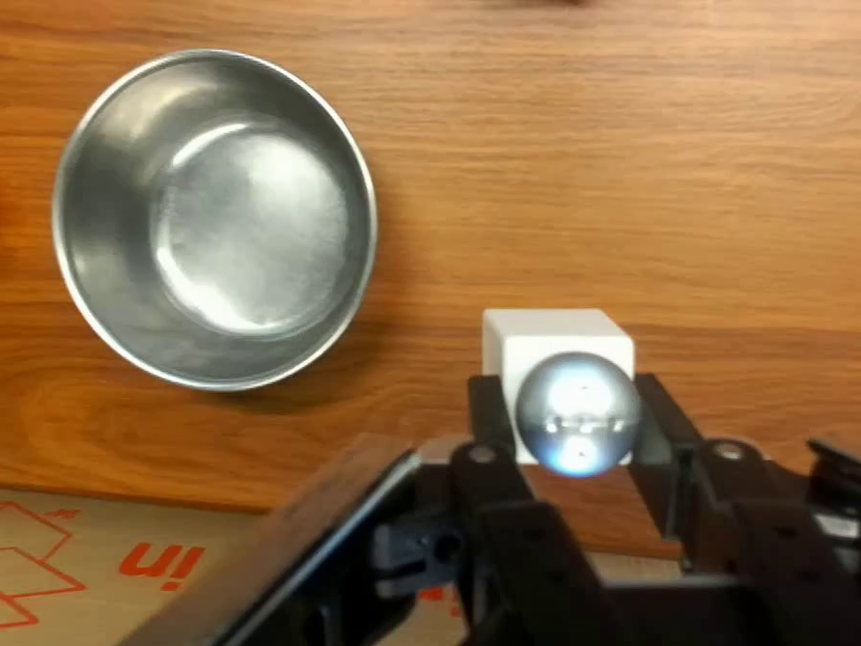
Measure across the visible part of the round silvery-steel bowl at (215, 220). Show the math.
Actual span ~ 11.9 cm
Opposite edges: (159, 379), (270, 63)
Span in the image = sqrt((270 - 159)**2 + (379 - 63)**2) = 335 px
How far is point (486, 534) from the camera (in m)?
0.10
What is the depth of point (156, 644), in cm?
8.0
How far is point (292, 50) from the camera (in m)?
0.29
